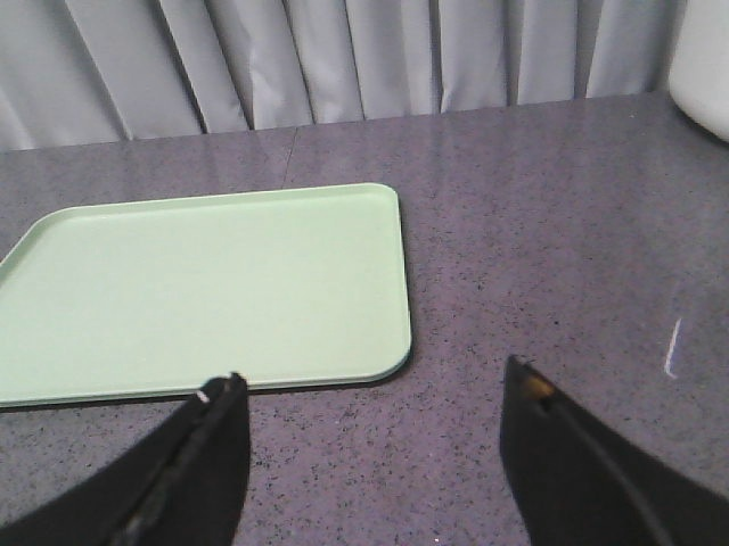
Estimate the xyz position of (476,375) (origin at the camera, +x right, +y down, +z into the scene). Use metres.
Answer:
(0.079, 0.079, 0.383)

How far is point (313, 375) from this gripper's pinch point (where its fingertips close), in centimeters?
27.4

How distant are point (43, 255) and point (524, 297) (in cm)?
45.1

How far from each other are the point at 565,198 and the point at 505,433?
1.572 ft

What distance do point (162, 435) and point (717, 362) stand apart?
1.279ft

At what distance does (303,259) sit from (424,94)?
13.57 inches

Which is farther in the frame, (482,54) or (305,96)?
(305,96)

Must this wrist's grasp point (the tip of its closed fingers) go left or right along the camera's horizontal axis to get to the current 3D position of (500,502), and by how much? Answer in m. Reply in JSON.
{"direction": "right", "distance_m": 0.074}

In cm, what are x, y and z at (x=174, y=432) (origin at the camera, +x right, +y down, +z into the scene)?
(-2.9, 2.7, 8.9)

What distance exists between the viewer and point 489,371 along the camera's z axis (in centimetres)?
38.5

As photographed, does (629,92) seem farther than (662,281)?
Yes

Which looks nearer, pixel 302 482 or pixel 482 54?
pixel 302 482

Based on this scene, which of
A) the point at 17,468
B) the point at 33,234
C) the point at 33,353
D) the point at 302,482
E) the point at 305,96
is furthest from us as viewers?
the point at 305,96

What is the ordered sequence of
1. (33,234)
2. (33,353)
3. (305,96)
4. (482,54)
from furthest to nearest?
(305,96) → (482,54) → (33,234) → (33,353)

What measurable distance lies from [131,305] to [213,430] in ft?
1.356

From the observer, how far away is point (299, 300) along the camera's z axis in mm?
459

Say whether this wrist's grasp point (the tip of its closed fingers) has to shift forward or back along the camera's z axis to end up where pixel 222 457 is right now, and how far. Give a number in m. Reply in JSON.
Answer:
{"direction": "back", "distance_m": 0.018}

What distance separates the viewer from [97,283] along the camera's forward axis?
1.641 ft

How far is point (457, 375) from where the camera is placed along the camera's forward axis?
1.262 ft

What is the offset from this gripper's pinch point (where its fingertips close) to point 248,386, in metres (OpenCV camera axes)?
(-0.079, 0.054, 0.266)

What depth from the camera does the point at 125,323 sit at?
45.4 cm

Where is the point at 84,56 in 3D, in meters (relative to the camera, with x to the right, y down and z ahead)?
(-0.347, -0.256, 0.712)

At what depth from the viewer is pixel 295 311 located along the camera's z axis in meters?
0.450

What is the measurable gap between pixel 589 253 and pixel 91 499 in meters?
0.467

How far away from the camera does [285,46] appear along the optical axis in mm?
706

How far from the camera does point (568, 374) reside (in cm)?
37.7

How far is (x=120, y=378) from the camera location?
0.406 metres
